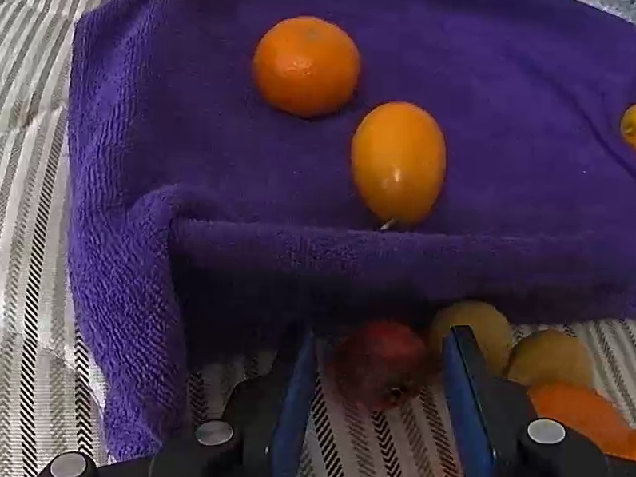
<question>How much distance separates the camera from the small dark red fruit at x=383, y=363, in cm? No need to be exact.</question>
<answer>12cm.</answer>
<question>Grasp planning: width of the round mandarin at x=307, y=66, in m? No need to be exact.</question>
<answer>Something like 0.04m.</answer>
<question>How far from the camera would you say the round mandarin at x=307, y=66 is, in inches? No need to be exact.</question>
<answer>Looks like 6in.</answer>
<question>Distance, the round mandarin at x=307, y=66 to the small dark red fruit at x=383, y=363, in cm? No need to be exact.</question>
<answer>Roughly 10cm.</answer>
